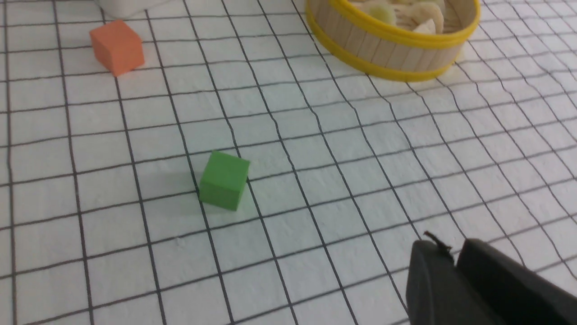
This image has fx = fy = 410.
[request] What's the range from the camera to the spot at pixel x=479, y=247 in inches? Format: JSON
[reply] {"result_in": 4.2}
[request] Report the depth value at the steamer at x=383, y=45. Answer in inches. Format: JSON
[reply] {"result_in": 19.1}
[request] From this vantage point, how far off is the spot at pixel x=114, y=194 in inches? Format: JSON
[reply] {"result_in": 14.1}
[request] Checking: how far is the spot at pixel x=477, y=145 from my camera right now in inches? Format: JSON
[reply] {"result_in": 19.5}
